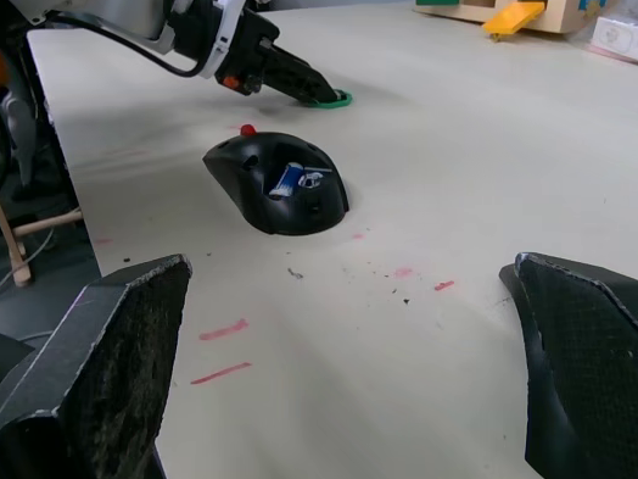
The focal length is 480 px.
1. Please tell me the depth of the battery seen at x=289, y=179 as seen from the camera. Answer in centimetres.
Roughly 25.9 centimetres from the viewpoint.
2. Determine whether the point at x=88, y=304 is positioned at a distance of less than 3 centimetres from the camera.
Nope
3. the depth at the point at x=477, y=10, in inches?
That's 29.0 inches.
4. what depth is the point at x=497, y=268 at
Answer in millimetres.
It's about 231 millimetres away.
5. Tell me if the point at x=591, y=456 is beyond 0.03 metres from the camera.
Yep
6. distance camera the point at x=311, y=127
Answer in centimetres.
Depth: 38.2 centimetres.
